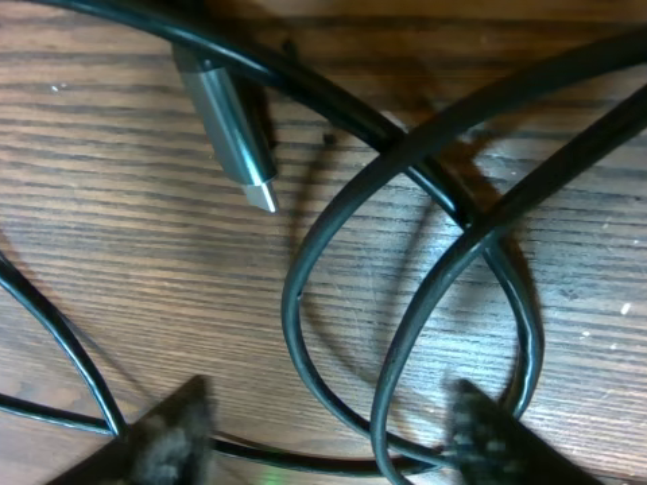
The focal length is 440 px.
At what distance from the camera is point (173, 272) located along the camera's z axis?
0.365 ft

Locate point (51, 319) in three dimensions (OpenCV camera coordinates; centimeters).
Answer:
(-8.4, 2.4, 13.7)

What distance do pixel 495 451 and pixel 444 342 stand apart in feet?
0.125

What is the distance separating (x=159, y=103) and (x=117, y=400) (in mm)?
141

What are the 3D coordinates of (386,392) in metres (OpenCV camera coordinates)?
(0.015, 0.037, 0.107)

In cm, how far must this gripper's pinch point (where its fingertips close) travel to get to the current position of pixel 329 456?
8.1

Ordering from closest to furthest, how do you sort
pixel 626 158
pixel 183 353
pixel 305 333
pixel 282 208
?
pixel 626 158
pixel 282 208
pixel 305 333
pixel 183 353

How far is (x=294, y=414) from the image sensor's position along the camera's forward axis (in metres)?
0.147

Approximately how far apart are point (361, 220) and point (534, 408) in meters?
0.073

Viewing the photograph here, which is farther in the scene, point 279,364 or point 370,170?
point 279,364

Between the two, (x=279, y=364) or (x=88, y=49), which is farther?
(x=279, y=364)

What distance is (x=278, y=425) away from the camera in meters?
0.155

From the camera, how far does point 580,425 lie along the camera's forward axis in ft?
0.368

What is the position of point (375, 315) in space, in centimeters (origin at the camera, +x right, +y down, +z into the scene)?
(1.2, 1.7, 10.3)

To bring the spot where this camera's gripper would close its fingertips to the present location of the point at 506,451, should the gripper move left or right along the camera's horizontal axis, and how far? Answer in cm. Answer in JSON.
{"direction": "right", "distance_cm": 2.5}

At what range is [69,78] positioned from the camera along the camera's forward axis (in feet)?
0.264

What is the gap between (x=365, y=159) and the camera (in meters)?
0.076

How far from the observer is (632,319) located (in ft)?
0.278

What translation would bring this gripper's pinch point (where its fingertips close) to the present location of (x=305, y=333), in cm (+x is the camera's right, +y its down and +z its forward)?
(-0.6, -1.0, 1.9)

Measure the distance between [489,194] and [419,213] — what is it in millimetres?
13

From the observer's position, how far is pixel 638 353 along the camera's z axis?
0.090 m

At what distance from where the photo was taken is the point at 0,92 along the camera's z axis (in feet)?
0.283

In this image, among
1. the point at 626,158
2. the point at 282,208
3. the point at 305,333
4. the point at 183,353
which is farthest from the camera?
the point at 183,353

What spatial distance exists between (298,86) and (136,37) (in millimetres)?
31

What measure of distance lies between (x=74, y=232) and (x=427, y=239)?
0.283ft

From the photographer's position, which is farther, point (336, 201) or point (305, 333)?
point (305, 333)

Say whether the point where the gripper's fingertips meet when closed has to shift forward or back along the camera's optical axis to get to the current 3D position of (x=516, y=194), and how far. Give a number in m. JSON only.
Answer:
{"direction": "back", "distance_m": 0.026}
